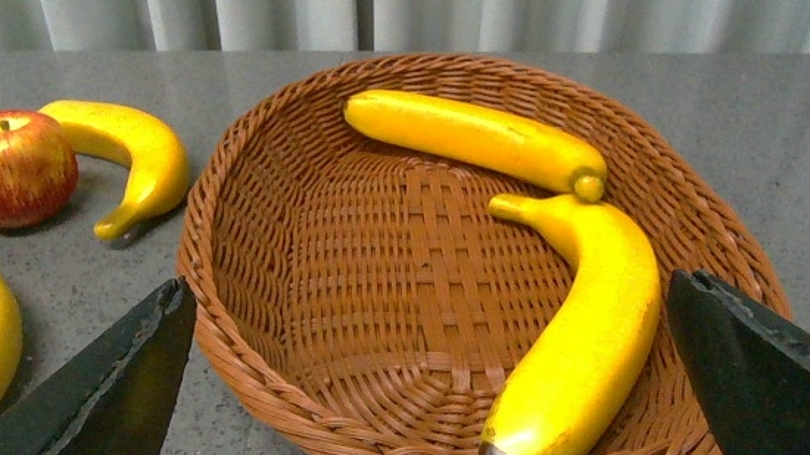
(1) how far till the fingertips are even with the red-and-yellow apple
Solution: Estimated 218 millimeters.
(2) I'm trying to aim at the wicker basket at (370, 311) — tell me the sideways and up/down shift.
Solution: Move 6 millimeters left and 144 millimeters down.
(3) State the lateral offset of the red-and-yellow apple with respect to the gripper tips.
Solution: 217 millimeters left to line up with the red-and-yellow apple.
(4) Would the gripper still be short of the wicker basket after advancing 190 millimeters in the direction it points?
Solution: no
